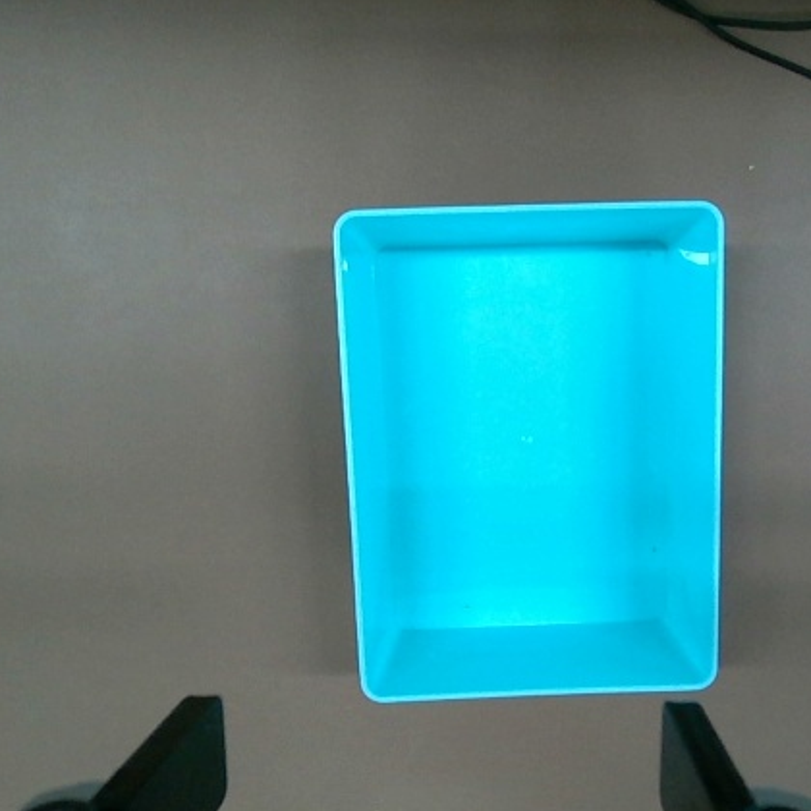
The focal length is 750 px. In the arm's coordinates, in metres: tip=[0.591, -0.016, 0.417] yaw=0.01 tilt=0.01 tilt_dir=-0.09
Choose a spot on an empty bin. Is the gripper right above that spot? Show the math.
Empty bin: at (533, 663)
Where the gripper would land: (474, 463)
Gap right in the picture ≈ 0.041 m
Gap up in the picture ≈ -0.133 m
Picture right, in the arm's axes = (cos(yaw), sin(yaw)) = (cos(0.01), sin(0.01)) = (1.000, 0.010)
Picture up, in the arm's axes = (-sin(yaw), cos(yaw)) = (-0.010, 1.000)
Move = gap right · picture right + gap up · picture up = 0.041 · (1.000, 0.010) + (-0.133) · (-0.010, 1.000) = (0.042, -0.133) m
Goal = tip + move = (0.591, -0.016) + (0.042, -0.133) = (0.633, -0.149) m
Distance to move = √(0.042² + (-0.133)²) = 0.139 m
Lined up (within 0.02 m)? 0.139 ≥ 0.02, so no
